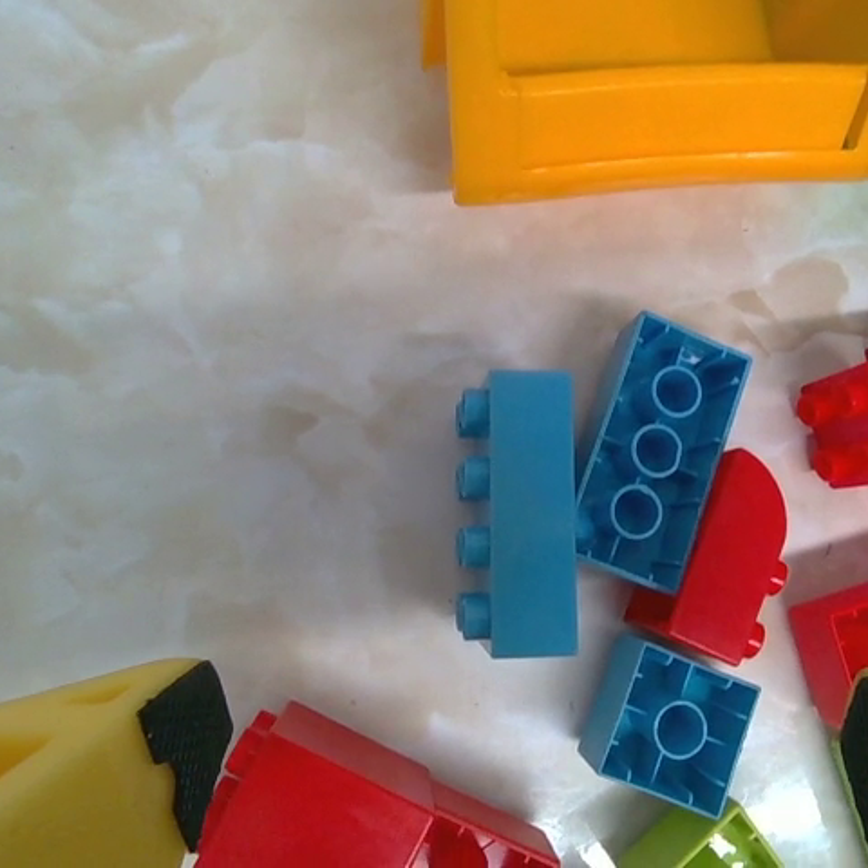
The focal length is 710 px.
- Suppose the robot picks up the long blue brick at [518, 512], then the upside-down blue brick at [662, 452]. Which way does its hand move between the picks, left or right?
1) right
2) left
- 1
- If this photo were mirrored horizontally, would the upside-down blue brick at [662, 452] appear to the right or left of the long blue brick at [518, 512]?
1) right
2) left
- 2
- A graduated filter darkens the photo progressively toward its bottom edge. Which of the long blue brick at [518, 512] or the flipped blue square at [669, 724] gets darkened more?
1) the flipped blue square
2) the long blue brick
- 1
